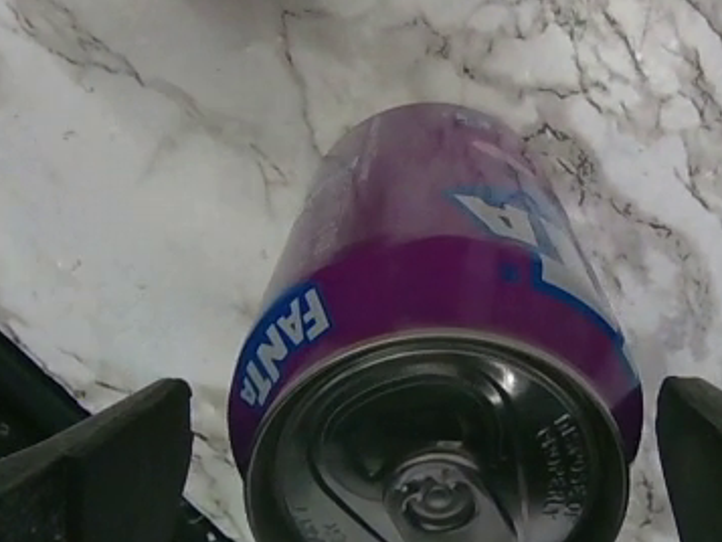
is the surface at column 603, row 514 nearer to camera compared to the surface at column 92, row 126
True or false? True
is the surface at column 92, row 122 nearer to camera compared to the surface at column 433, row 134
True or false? False
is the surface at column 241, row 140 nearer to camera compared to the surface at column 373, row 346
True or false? False
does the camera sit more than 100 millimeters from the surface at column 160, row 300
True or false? True
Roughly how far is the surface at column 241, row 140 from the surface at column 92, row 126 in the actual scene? Approximately 37 millimeters
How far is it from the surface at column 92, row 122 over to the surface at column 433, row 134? Approximately 94 millimeters
